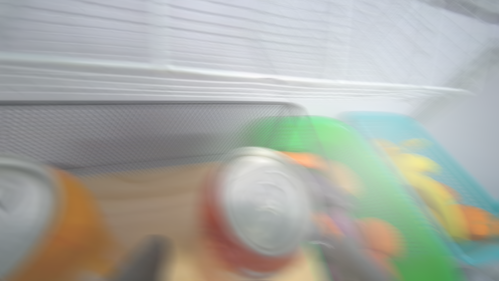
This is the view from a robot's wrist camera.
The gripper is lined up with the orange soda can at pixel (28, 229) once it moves 7.5 cm left and 3.1 cm up.
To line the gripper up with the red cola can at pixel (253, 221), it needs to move 0.5 cm right.
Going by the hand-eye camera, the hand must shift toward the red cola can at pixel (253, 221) up.
